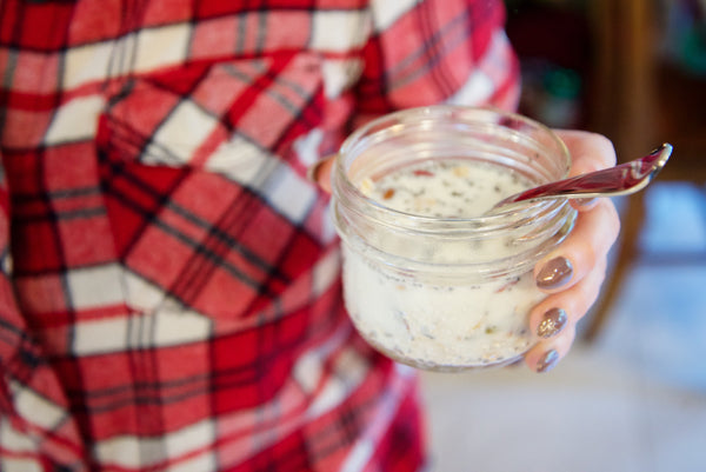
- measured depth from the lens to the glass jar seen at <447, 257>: 0.401 metres
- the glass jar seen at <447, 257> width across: 0.085 metres
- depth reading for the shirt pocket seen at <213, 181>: 0.521 metres
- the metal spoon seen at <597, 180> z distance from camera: 0.366 metres
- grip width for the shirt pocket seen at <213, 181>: 0.112 metres
